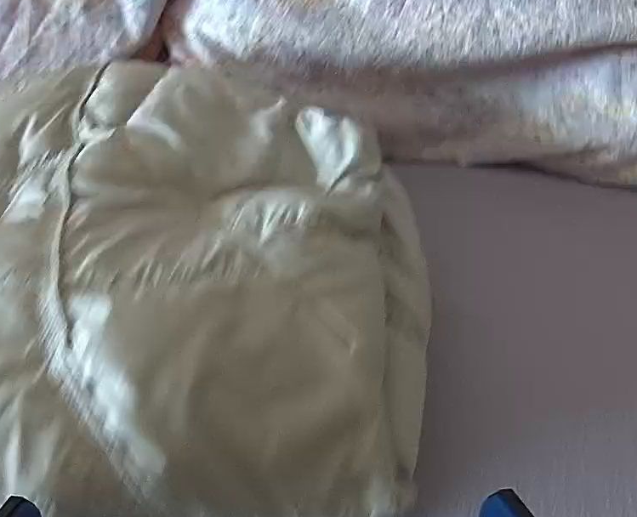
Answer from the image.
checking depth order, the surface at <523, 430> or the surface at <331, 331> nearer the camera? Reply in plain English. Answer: Of the surface at <523, 430> and the surface at <331, 331>, the shallower in depth is the surface at <331, 331>.
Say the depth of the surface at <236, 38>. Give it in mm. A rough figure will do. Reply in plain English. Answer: In this image, the depth of the surface at <236, 38> is roughly 342 mm.
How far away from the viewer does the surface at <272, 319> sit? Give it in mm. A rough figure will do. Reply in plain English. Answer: From the lens, the surface at <272, 319> is about 166 mm away.
